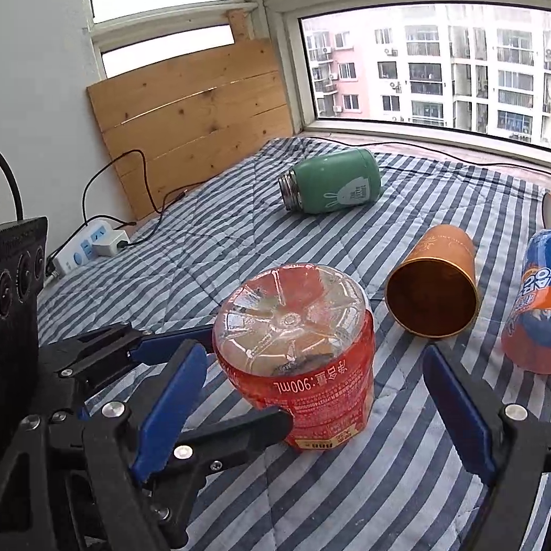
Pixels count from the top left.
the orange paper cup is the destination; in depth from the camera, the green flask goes closer
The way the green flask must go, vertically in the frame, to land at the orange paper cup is down.
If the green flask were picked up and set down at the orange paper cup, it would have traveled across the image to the right.
